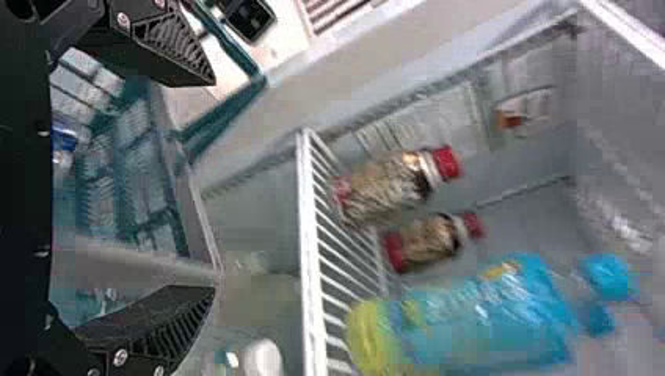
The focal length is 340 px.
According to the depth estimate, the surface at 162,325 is 13.1 cm from the camera.
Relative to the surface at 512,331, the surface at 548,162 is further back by 25.5 cm.
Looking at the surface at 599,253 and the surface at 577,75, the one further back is the surface at 599,253.
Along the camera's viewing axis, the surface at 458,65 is 35.2 cm out.
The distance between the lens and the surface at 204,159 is 42.0 cm.
